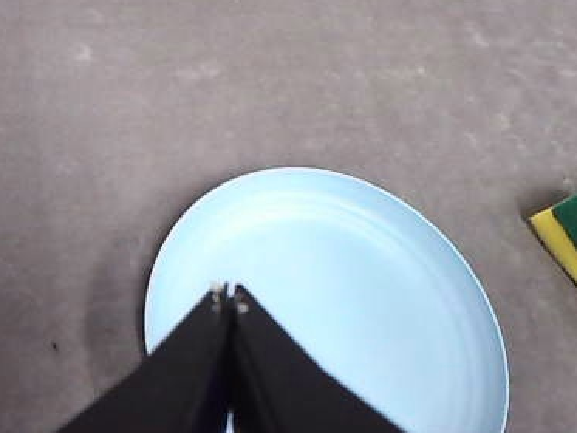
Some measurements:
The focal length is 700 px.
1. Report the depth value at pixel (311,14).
54.9 cm
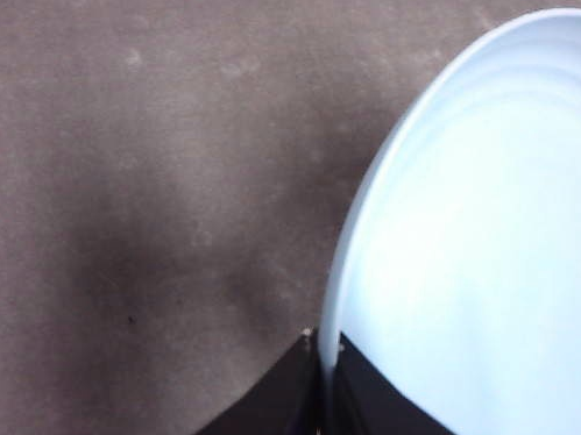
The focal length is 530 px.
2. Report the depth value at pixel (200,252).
35.1 cm
